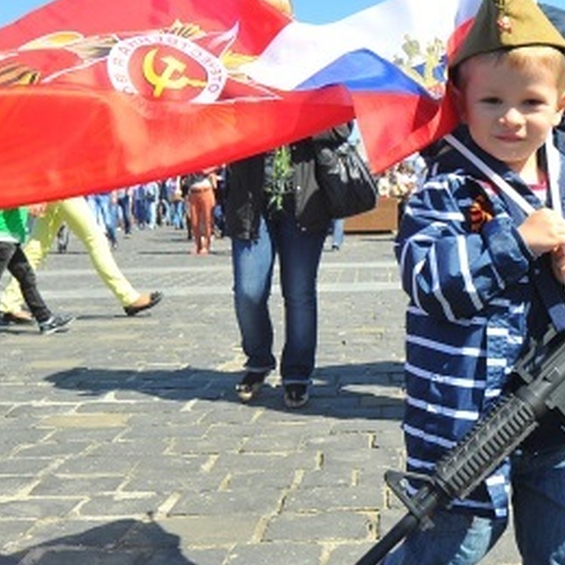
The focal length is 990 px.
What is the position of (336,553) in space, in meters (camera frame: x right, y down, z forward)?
(0.16, 0.82, 3.02)

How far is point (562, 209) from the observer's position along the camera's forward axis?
215 cm

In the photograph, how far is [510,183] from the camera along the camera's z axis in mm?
2103

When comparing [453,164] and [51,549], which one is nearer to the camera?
[453,164]

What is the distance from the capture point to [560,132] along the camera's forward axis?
3.78 meters

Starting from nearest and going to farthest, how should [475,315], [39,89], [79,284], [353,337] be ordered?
[475,315] < [39,89] < [353,337] < [79,284]

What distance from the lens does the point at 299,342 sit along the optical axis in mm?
5090

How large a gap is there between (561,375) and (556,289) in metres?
0.21

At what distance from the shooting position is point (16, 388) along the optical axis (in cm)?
591

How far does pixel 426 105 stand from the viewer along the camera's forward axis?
2241mm

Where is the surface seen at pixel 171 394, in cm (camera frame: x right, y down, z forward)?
(-61, 62, 558)

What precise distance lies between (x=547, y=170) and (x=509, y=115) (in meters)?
0.19

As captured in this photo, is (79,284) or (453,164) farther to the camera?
(79,284)

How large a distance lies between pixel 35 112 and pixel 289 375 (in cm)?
294

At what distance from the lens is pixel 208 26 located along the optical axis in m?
2.60

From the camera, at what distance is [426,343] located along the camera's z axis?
2076 millimetres

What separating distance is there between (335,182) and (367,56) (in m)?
2.32

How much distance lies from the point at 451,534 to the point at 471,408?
0.28 meters

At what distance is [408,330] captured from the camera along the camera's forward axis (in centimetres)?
216

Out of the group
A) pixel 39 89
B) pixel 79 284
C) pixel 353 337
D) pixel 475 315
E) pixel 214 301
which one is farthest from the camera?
pixel 79 284

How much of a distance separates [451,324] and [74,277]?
1245 centimetres

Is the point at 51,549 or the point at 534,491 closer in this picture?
the point at 534,491

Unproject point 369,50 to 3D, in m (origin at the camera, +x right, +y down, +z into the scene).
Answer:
(0.22, -0.59, 2.48)
